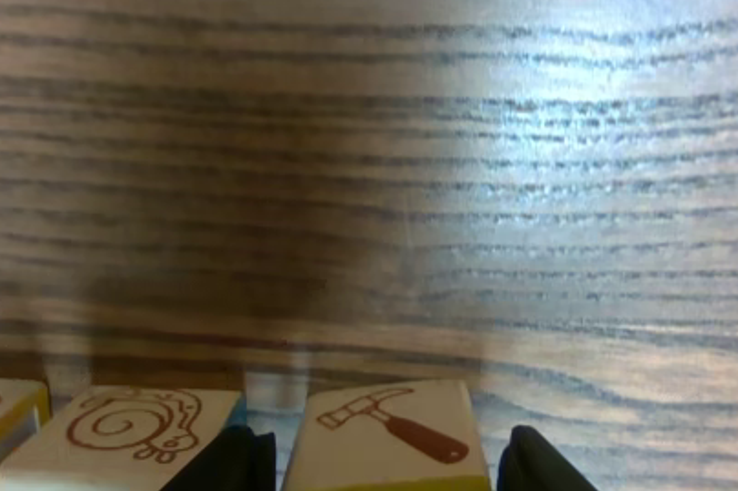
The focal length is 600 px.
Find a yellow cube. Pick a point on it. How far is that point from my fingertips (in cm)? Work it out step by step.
Where the fingertips would meet: at (359, 461), depth ≈ 9.5 cm
Yellow cube: at (386, 486), depth ≈ 8.2 cm
Ahead = object depth - fingertip depth = 8.2 - 9.5 = -1.3 cm
Right of the fingertips ≈ 0.4 cm
Down from the fingertips ≈ -0.1 cm
Distance = √(ahead² + right² + down²) = √((-1.3)² + 0.4² + (-0.1)²) = 1.4 cm
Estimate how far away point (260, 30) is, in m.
0.098
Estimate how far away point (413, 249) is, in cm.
10.5
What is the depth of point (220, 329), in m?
0.111
